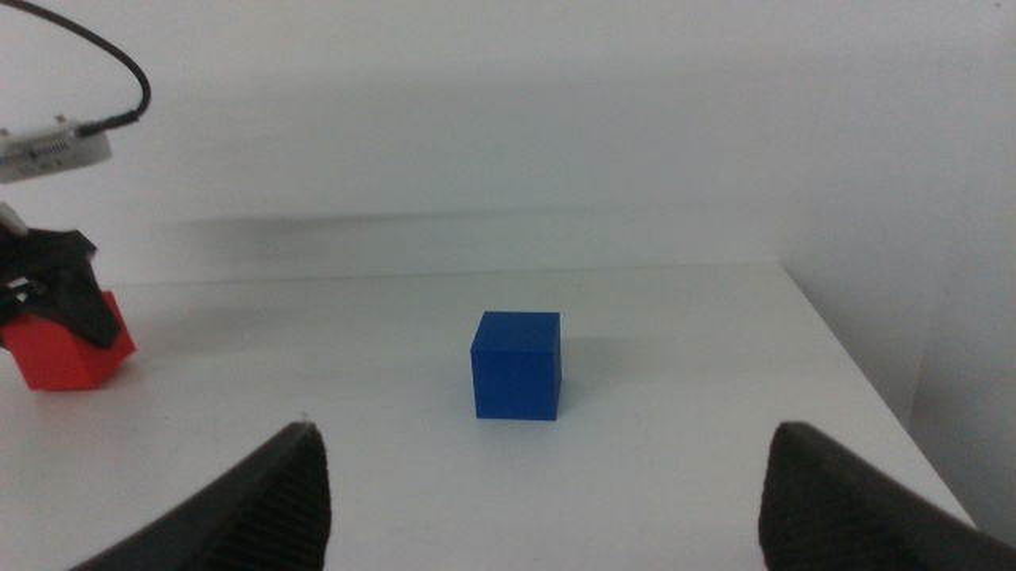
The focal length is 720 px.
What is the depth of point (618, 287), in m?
0.612
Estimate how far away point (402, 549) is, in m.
0.350
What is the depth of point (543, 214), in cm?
63.2
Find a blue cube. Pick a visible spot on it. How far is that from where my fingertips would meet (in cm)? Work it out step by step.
Where the fingertips would meet: at (548, 475), depth ≈ 11.9 cm
Blue cube: at (516, 343), depth ≈ 42.5 cm
Ahead = object depth − fingertip depth = 42.5 − 11.9 = 30.6 cm
Right of the fingertips ≈ -0.2 cm
Down from the fingertips ≈ 0.4 cm
Total distance = √(ahead² + right² + down²) = √(30.6² + (-0.2)² + 0.4²) = 30.6 cm
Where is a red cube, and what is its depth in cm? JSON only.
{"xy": [65, 365], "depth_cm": 48.6}
